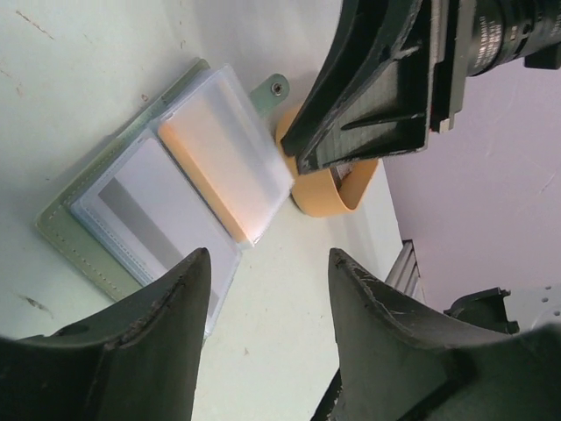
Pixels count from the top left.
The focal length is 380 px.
Query: Which sits further from the lens, the point at (312, 122) or the point at (529, 285)? Use a full sentence.
Result: For the point at (529, 285) versus the point at (312, 122), the deeper object is the point at (529, 285).
Query: The point at (229, 34) farther than the point at (377, 377) by in mm? Use a full sentence.
Result: The distance from the camera to the point at (229, 34) minus the distance to the point at (377, 377) comes out to 211 mm.
Query: What's the z-distance of the point at (422, 39) from the camera in mm? Use a full sentence.
Result: The z-distance from the camera to the point at (422, 39) is 200 mm.
Query: Is distance camera to the point at (212, 289) smaller than 450 mm?
Result: yes
Query: How far away from the viewer does the point at (19, 175) sit in mm? Use a full sentence.
Result: The z-distance from the camera to the point at (19, 175) is 137 mm.
Query: What's the 3D distance the point at (422, 39) to the point at (377, 377) in mm? Use a full sentence.
Result: The vector from the point at (422, 39) to the point at (377, 377) has a length of 184 mm.
